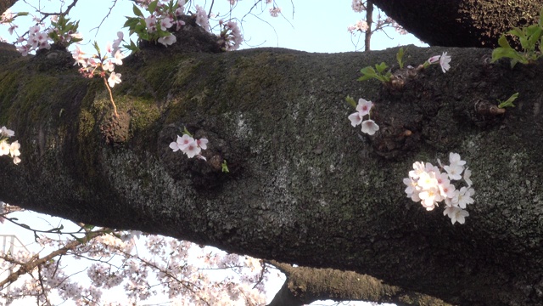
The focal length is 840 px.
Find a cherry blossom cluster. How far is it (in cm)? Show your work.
Pixel: (441, 187)
Edges: (409, 172), (473, 201)
Size in the image = √((473 - 409)² + (201 - 172)²) = 70 px
True size ≈ 10.2 cm
Distance = focal length · true size / size in the image = 840 · 10.2 / 70 = 122.4 cm
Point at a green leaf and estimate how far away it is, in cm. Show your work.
Pixel: (505, 53)
Edges: (492, 53), (523, 57)
Size in the image = √((523 - 492)² + (57 - 53)²) = 31 px
True size ≈ 4.6 cm
Distance = focal length · true size / size in the image = 840 · 4.6 / 31 = 124.6 cm
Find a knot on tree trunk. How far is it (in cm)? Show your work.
Pixel: (195, 164)
Edges: (158, 139), (234, 175)
Size in the image = √((234 - 158)² + (175 - 139)²) = 84 px
True size ≈ 14.2 cm
Distance = focal length · true size / size in the image = 840 · 14.2 / 84 = 142.0 cm
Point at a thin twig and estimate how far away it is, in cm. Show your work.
Pixel: (110, 97)
Edges: (103, 76), (117, 117)
Size in the image = √((117 - 103)² + (117 - 76)²) = 43 px
True size ≈ 8.0 cm
Distance = focal length · true size / size in the image = 840 · 8.0 / 43 = 156.3 cm
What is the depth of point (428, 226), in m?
1.292
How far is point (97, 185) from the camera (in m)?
1.607
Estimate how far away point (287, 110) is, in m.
1.406
